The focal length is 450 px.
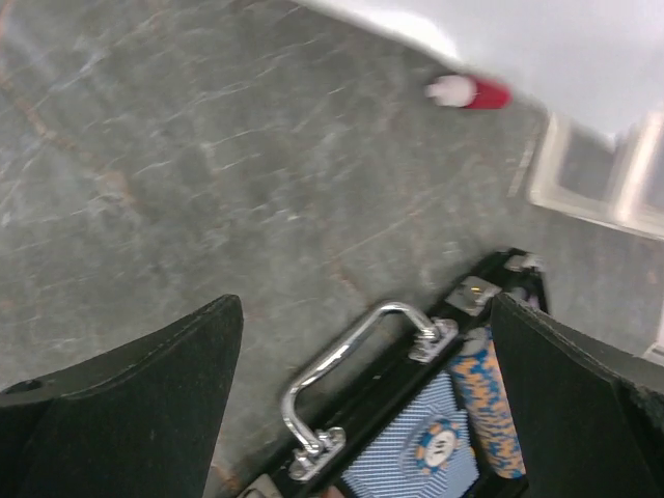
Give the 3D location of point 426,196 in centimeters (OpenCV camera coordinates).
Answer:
(6.1, -3.3, 28.1)

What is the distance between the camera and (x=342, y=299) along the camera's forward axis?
0.880 feet

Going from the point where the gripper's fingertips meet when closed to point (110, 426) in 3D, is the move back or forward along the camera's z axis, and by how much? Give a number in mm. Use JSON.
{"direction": "back", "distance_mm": 72}

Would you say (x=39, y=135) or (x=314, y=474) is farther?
(x=314, y=474)

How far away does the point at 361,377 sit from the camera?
0.950ft

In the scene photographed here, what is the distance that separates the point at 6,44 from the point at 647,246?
587 millimetres

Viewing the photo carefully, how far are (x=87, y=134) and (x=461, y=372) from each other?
0.822 ft

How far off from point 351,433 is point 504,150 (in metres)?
0.214

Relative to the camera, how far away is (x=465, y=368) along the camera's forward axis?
293mm

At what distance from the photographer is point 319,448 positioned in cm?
24.7

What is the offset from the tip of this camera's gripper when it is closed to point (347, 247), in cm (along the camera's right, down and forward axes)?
(-0.2, -1.8, 11.0)

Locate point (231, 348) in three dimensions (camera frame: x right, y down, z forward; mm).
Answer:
(-30, 30, 140)

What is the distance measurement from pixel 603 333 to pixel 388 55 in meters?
0.435

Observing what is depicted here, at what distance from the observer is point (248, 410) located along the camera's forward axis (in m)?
0.255

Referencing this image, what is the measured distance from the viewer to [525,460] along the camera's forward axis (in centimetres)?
11.3

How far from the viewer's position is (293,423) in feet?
0.823

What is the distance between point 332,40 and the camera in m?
0.218

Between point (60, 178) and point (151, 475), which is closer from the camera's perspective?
point (151, 475)

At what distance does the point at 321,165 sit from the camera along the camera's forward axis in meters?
0.235

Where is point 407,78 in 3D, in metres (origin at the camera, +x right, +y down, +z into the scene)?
(0.042, -0.095, 0.247)

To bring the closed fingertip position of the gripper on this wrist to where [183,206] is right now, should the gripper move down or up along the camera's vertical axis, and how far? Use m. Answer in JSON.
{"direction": "up", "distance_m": 0.036}

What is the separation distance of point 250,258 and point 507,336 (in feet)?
0.456

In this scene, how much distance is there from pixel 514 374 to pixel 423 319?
154mm

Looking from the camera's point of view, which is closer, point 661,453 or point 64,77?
point 661,453

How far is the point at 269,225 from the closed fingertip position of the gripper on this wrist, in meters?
0.095

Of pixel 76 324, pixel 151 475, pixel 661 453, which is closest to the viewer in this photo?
pixel 661 453

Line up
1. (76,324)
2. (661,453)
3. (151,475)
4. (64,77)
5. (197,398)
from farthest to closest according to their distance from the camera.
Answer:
(76,324) → (64,77) → (197,398) → (151,475) → (661,453)
